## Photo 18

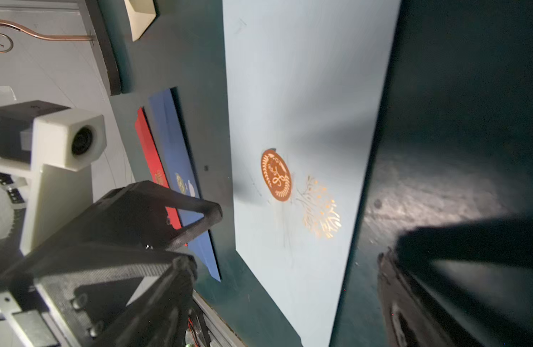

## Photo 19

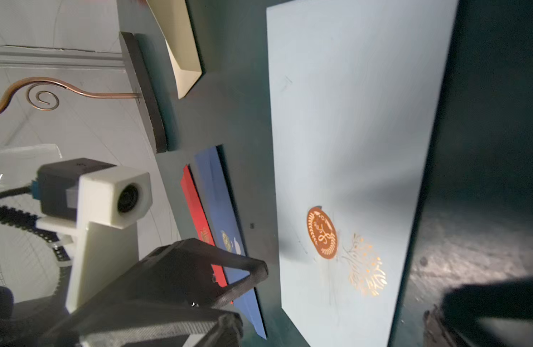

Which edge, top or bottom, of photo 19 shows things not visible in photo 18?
Top.
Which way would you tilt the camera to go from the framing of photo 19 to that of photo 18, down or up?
Down.
